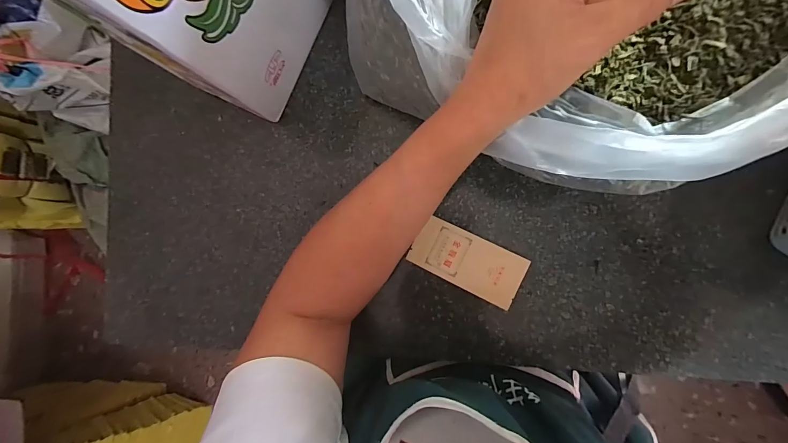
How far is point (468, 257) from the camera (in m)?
0.337
